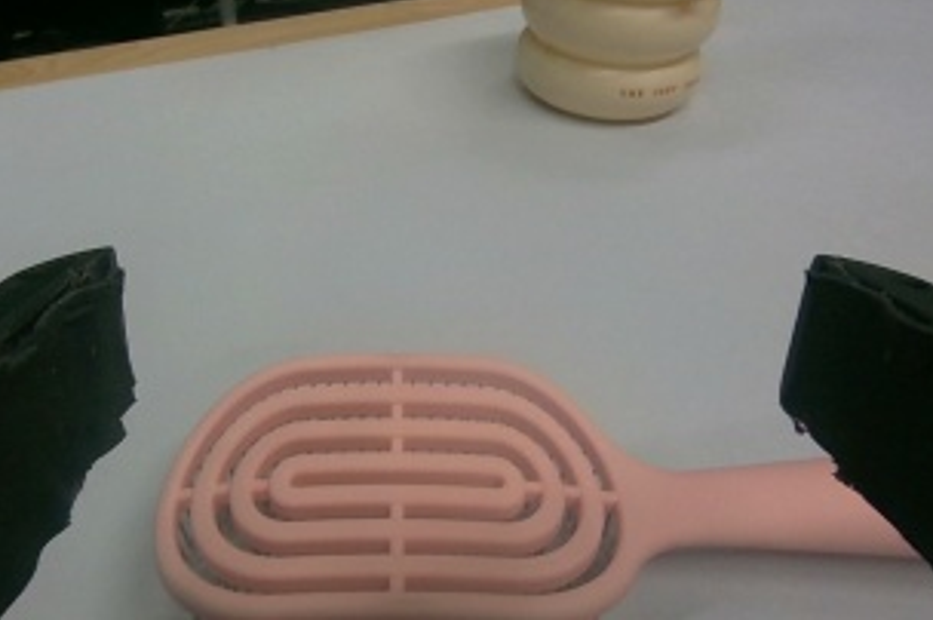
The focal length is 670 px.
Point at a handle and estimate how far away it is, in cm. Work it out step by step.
Location: (768, 504)
Endpoints: (778, 546), (781, 463)
Span in pixels = √((781 − 778)² + (546 − 463)²) = 83 px
Physical span ≈ 2.0 cm
Depth = focal length × physical span / span in pixels = 670 × 2.0 / 83 = 16.1 cm
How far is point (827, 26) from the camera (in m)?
0.459
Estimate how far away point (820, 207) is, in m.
0.301
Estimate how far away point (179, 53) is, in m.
0.477
